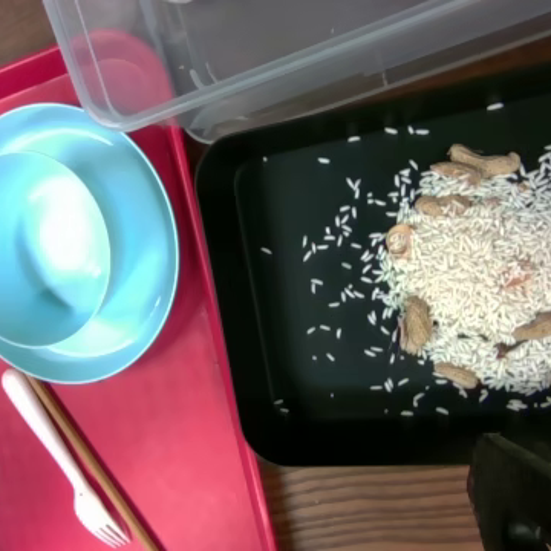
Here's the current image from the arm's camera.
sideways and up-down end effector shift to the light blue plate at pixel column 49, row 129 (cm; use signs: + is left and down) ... (12.0, -2.3)
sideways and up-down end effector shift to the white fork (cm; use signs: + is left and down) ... (10.5, 24.2)
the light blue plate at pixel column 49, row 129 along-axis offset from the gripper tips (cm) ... 25.9
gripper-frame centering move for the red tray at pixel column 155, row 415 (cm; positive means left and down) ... (5.4, 16.2)
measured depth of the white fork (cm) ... 36.7
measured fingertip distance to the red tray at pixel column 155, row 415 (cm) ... 26.4
